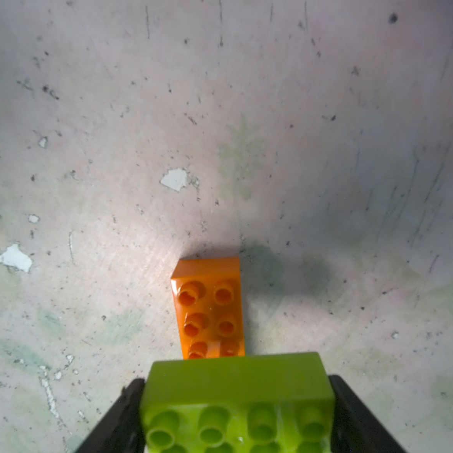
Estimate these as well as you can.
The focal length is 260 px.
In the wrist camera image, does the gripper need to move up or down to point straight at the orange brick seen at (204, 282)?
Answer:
Needs to go up.
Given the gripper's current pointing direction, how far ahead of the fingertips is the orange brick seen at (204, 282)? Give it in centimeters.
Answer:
The orange brick seen at (204, 282) is 2.3 cm ahead.
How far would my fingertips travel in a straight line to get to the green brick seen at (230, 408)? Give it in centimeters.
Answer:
I estimate 2.6 cm.
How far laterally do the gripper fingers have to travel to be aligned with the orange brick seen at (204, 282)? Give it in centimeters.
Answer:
That's 1.1 cm left.
